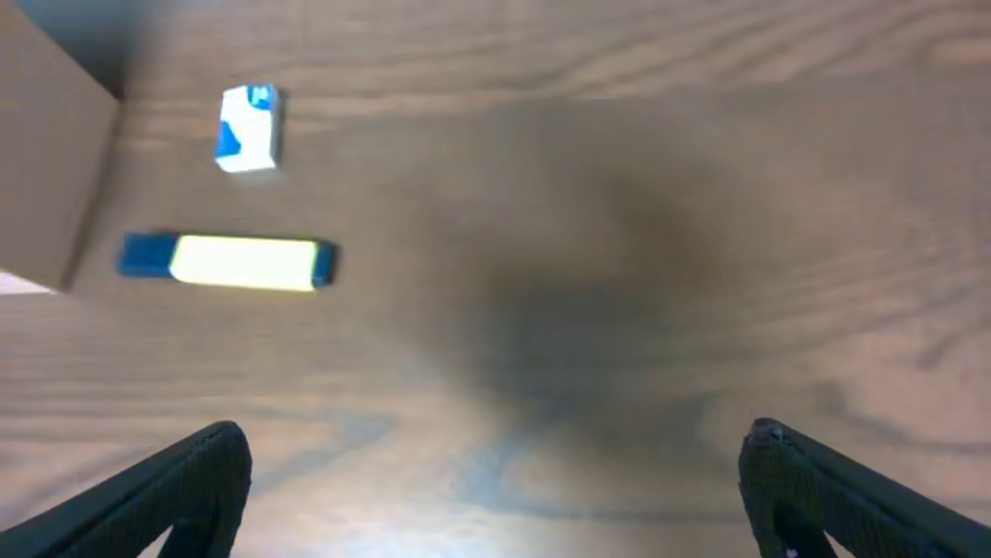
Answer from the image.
If the gripper sweeps from the far right of the camera view to the far left, does it pass the white-blue eraser before or after passing its current position?
(1) before (2) after
-> 2
If the white-blue eraser were slid straight up to the top edge of the photo, would it still be in the right half?
(1) yes (2) no
-> 2
